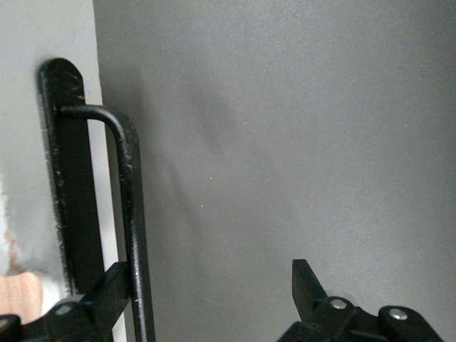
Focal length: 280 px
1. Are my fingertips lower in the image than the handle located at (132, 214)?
yes
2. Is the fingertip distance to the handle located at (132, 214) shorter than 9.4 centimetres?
yes
